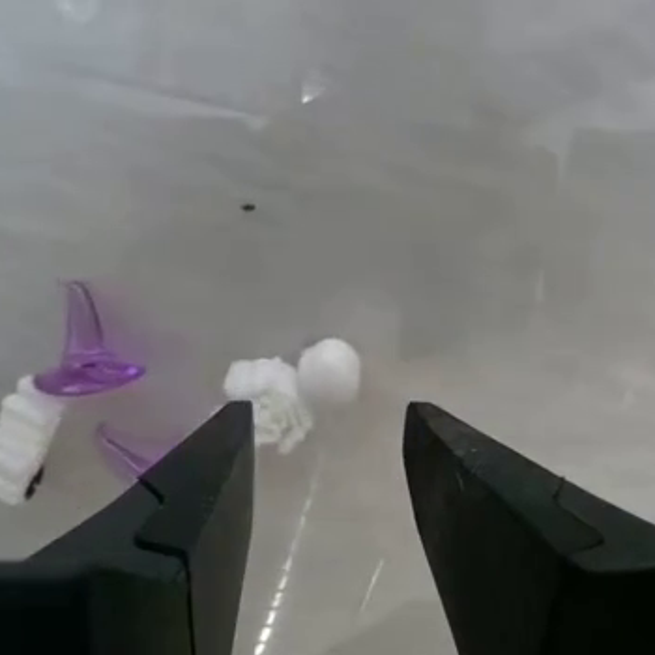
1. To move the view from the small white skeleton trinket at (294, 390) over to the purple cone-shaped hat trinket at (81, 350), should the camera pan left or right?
left
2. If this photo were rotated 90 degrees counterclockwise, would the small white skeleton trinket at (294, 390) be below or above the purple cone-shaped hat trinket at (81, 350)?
above
